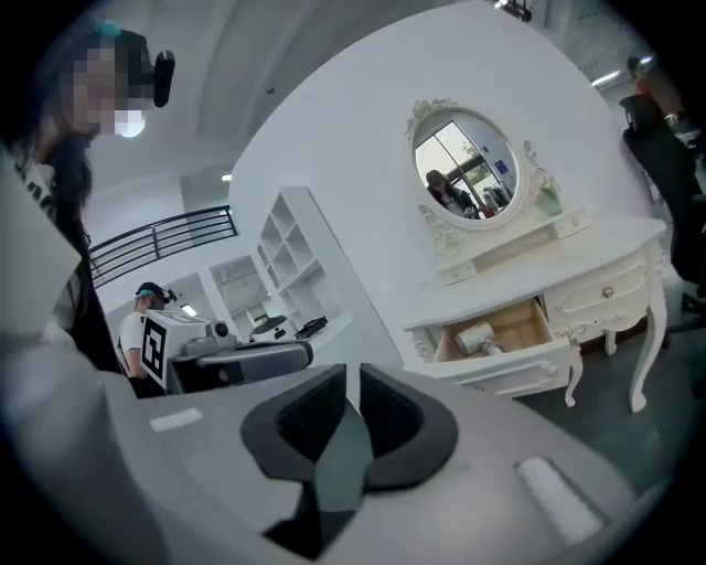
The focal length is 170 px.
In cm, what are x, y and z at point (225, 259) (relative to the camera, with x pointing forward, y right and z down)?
(264.1, -240.1, -41.7)

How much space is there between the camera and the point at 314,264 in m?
1.243

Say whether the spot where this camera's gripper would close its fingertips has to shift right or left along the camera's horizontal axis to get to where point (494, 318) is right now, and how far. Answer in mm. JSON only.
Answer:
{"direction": "right", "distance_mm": 484}

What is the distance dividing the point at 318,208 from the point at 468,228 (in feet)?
3.567

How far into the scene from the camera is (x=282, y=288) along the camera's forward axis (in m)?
1.650

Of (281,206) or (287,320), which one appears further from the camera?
(287,320)

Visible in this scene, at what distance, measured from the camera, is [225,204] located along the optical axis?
9.277ft

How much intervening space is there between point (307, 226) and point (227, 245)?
103.56 inches

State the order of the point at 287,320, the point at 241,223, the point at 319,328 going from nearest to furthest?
the point at 319,328 < the point at 287,320 < the point at 241,223

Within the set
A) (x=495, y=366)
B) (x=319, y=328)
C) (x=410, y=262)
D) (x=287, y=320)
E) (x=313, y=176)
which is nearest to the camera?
(x=495, y=366)

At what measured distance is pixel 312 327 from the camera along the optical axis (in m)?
1.418

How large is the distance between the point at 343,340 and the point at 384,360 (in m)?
0.417

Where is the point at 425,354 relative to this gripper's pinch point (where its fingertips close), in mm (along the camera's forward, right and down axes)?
(504, 292, 239)

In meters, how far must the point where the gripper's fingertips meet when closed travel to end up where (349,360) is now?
1.063

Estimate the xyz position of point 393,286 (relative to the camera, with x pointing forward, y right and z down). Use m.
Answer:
(1.127, 0.268, 0.029)

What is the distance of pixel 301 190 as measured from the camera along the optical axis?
4.039 feet

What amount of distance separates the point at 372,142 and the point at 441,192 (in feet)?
1.671

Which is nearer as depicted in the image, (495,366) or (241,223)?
(495,366)

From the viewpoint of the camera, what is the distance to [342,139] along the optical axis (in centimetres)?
90.7

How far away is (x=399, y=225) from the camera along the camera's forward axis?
932 millimetres

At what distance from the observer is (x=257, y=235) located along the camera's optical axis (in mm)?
2207

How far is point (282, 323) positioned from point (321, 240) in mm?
1443

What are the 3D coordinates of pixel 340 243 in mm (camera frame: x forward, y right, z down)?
(1283, -110, -305)

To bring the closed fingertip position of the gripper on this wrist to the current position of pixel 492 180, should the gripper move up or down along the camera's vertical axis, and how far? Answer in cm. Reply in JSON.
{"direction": "up", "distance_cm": 50.7}

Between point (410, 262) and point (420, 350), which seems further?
point (410, 262)

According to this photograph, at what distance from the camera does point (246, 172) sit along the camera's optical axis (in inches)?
72.85

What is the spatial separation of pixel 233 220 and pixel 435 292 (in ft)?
12.169
